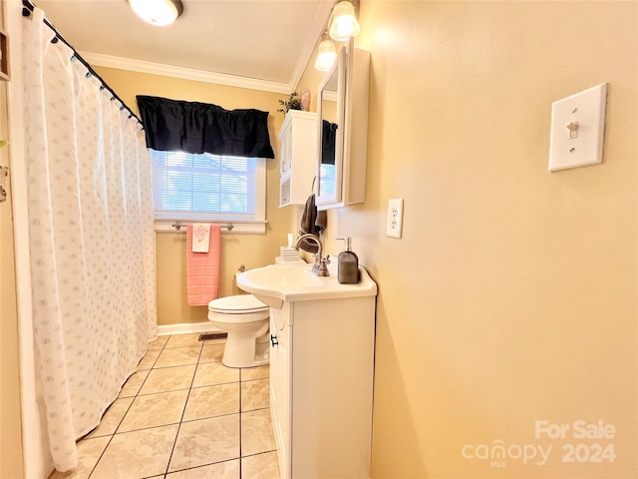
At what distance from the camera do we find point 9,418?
0.93m

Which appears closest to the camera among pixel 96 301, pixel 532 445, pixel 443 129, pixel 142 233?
pixel 532 445

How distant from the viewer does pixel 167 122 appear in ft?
7.55

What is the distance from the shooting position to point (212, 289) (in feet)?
8.04

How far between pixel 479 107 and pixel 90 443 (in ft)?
6.83

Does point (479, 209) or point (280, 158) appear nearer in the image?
point (479, 209)

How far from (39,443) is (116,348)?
0.56m

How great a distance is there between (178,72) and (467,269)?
9.15 ft

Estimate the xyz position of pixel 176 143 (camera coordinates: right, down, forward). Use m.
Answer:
(-1.24, -0.84, 2.33)

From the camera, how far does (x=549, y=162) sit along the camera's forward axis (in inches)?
18.6

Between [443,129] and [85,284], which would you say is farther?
[85,284]

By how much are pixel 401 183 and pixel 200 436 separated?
5.08 ft

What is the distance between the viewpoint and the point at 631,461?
1.26ft

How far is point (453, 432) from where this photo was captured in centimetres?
69

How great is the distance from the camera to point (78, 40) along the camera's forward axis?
2.00 meters

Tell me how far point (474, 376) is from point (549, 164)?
49 centimetres

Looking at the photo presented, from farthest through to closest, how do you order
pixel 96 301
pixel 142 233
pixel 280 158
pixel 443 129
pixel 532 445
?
pixel 280 158, pixel 142 233, pixel 96 301, pixel 443 129, pixel 532 445

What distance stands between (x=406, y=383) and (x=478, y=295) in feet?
1.44

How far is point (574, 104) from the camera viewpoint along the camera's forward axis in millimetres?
431

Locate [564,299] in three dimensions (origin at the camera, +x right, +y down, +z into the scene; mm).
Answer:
(423, 104, 459)

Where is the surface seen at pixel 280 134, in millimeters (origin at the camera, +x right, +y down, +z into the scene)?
(-325, -892, 2262)

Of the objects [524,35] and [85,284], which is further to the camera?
[85,284]

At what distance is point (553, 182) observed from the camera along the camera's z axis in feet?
1.55
